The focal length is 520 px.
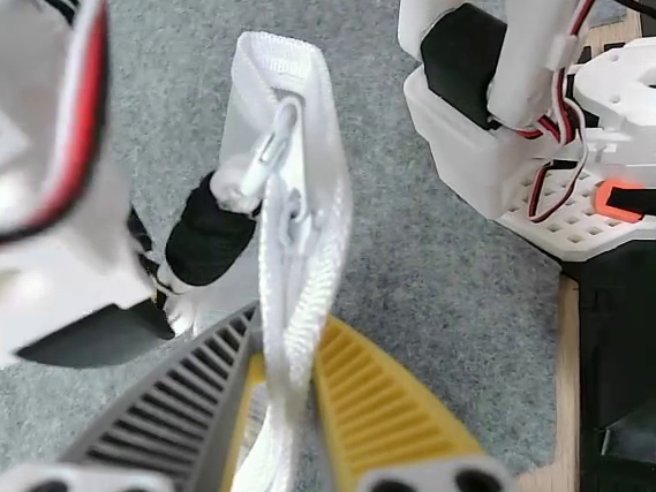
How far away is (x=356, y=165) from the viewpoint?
32.3cm

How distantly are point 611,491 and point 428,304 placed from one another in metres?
0.110

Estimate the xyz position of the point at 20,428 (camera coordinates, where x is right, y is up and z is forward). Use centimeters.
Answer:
(-20.4, -12.1, 34.2)

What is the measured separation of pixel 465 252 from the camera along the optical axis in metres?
0.283

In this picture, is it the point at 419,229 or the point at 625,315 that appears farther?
the point at 419,229

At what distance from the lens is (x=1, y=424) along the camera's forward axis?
1.144ft

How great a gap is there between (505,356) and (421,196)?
0.318 feet

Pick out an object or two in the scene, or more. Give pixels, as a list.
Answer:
- pouch [291, 226]

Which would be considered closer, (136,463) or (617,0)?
(136,463)

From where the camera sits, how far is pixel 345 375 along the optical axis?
0.105 meters

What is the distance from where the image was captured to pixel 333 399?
9.9cm

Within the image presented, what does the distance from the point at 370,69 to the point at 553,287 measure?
0.582 feet

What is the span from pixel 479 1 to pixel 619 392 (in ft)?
0.778

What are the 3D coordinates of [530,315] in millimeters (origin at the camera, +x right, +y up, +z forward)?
(99, -34, 263)

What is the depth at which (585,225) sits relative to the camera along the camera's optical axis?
9.93 inches

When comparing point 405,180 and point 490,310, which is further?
point 405,180

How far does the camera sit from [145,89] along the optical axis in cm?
41.3

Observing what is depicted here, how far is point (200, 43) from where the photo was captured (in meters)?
0.409
